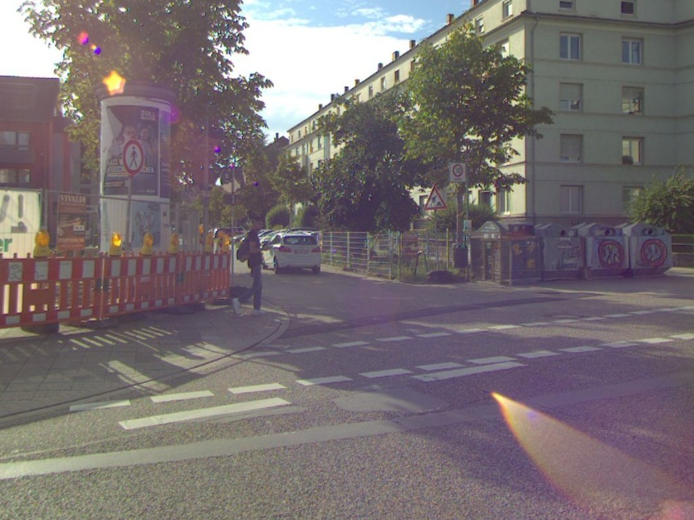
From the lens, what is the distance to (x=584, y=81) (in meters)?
40.9

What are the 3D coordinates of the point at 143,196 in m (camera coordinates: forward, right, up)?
(11.36, -3.60, 1.07)

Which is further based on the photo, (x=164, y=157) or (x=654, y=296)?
(x=654, y=296)

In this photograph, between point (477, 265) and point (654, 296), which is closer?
point (654, 296)

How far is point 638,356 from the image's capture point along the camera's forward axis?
7.54m

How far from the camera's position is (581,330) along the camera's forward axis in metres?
9.36

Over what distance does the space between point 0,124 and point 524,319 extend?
4883cm

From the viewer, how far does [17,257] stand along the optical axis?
884 cm

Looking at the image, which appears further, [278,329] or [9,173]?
[9,173]

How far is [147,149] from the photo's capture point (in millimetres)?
12303

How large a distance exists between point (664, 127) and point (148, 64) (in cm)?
3712

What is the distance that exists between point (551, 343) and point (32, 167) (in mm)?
49257

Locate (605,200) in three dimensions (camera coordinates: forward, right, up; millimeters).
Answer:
(41772, 15882, 3601)

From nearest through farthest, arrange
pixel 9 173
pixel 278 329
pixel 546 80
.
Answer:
pixel 278 329 < pixel 546 80 < pixel 9 173

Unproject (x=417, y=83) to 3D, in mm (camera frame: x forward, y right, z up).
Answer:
(20734, 2204, 5367)

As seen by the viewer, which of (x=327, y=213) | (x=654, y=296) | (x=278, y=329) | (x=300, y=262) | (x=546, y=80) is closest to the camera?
(x=278, y=329)

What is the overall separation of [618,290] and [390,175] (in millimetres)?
12115

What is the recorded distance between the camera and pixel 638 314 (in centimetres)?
1104

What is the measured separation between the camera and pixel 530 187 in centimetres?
3997

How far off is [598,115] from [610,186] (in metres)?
4.32

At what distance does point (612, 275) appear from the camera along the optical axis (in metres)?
19.9

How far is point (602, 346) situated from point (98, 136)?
9444mm

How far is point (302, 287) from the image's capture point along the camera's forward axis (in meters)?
16.9
